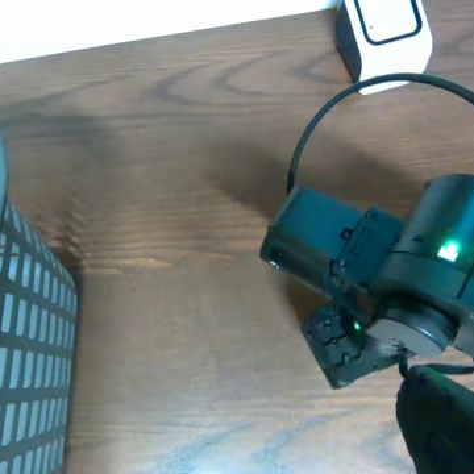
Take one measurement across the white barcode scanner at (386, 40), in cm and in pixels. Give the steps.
Actual size ≈ 11.0 cm
Edges: (337, 40), (431, 40)
Apparent size = 431 - 337 = 94 px
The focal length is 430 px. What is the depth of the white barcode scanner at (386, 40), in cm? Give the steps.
Distance = focal length * actual size / apparent size = 430 * 11.0 / 94 = 50.3 cm
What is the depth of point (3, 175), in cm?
24.9
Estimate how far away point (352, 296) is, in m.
0.266
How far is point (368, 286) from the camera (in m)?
0.242
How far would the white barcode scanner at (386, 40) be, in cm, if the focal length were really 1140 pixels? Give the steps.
Distance = focal length * actual size / apparent size = 1140 * 11.0 / 94 = 133.4 cm
